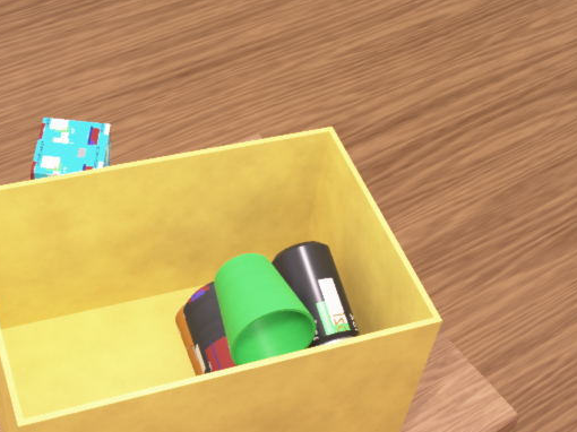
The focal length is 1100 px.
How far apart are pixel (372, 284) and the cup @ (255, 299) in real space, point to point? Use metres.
0.169
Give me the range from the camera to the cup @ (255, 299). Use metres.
0.991
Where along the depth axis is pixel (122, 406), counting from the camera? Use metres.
0.905
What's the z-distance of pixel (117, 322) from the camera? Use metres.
1.214
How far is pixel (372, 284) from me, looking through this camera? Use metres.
1.115
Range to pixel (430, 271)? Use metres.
2.384
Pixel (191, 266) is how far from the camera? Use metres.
1.230
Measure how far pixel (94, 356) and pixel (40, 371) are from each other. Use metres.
0.059
